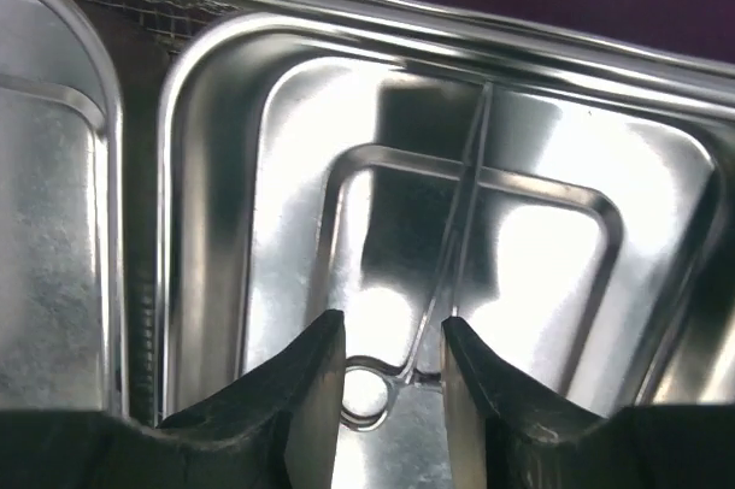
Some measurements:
[INFO] the purple cloth @ [693, 11] side relative to gripper (left/right): right
[INFO] gripper tip distance to the shiny two-compartment rectangular steel tray @ [582, 190] (meters): 0.07
[INFO] the purple cloth @ [693, 11] approach depth from fingertips (meters): 0.07
